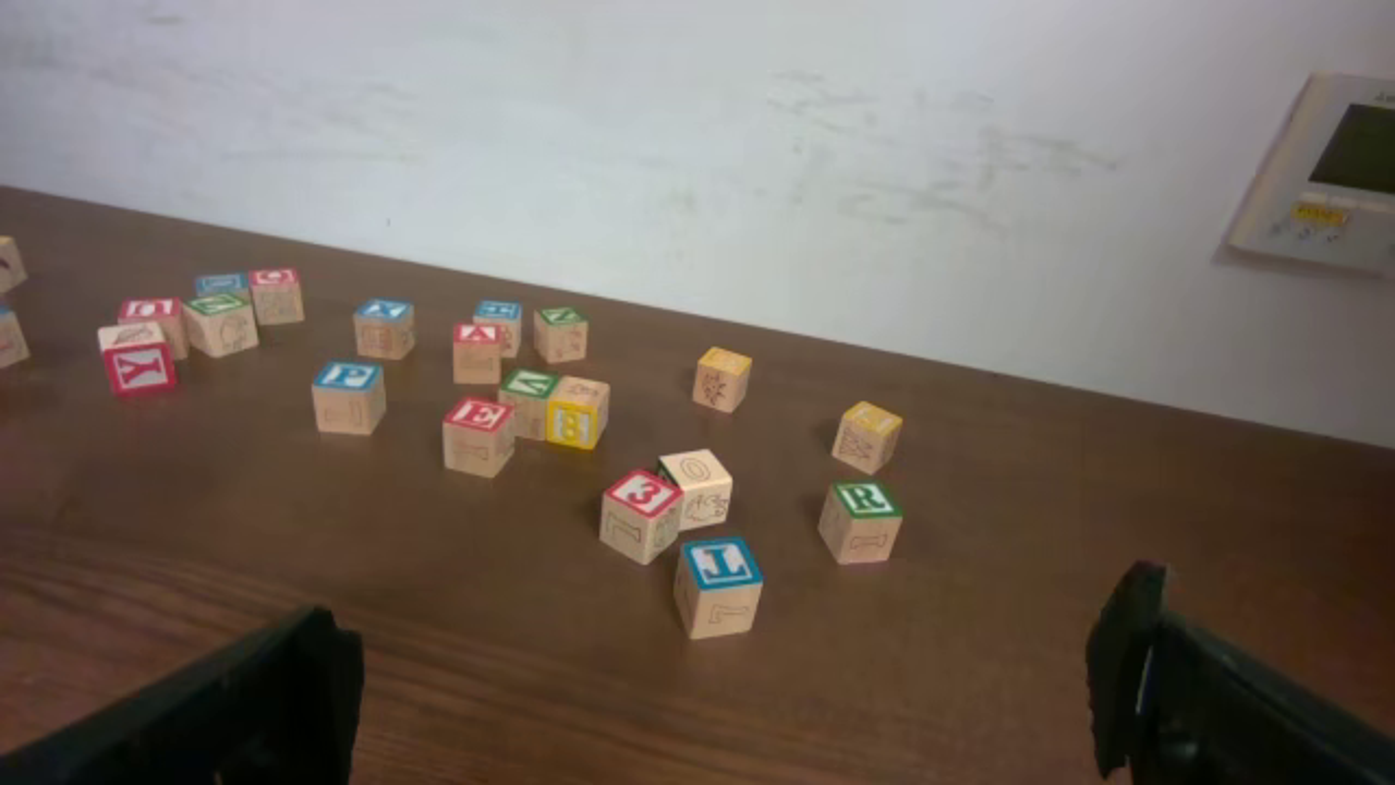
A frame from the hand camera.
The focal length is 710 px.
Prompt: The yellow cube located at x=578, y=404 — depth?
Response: 16.5 in.

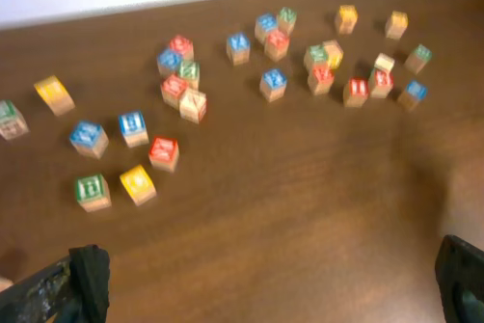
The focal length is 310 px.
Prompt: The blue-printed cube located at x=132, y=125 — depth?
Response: 16.8 in.

